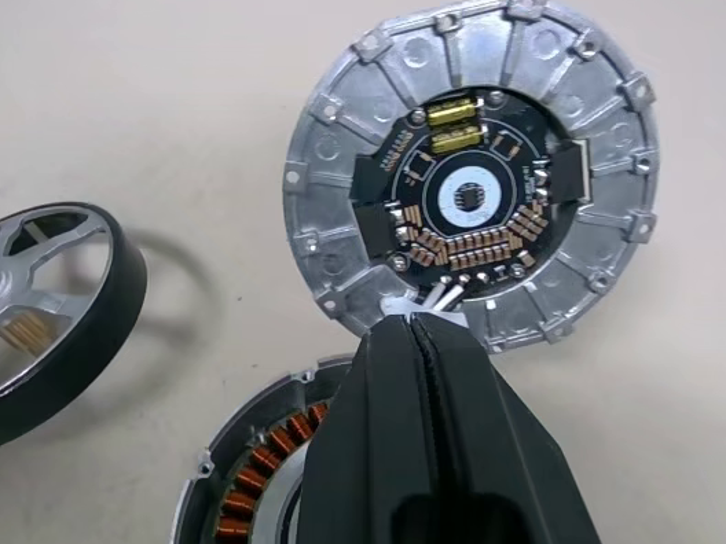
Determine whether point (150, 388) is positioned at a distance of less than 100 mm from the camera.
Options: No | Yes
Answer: No
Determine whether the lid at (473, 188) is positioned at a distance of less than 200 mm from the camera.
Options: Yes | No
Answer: Yes
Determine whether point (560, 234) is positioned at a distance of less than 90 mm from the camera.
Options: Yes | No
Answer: No
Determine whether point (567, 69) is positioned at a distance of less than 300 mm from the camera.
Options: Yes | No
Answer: Yes
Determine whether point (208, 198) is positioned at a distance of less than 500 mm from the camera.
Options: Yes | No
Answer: Yes
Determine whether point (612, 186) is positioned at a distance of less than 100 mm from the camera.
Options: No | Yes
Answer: No
